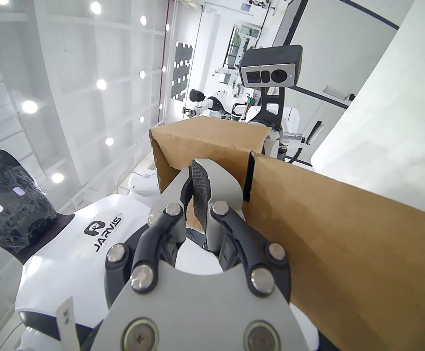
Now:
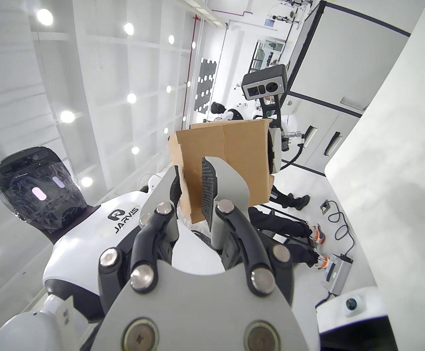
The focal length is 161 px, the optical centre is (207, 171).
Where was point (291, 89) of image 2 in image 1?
hidden
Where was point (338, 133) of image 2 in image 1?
[319, 122]
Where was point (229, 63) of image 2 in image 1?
[207, 48]
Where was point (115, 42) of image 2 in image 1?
[80, 21]
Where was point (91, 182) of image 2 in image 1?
[62, 178]
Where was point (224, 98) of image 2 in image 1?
[201, 85]
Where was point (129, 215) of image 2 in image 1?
[111, 227]
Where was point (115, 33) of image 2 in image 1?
[80, 12]
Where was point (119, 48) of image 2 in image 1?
[84, 29]
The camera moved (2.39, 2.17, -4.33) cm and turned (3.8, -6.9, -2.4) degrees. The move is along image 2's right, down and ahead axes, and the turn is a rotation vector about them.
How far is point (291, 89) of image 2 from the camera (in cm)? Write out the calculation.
In image 1: hidden, so can't triangulate
Estimated depth ~ 78.7 cm
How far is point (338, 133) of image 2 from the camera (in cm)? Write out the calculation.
In image 1: (319, 122)
Lens distortion: too large to triangulate
Estimated depth ~ 81.6 cm
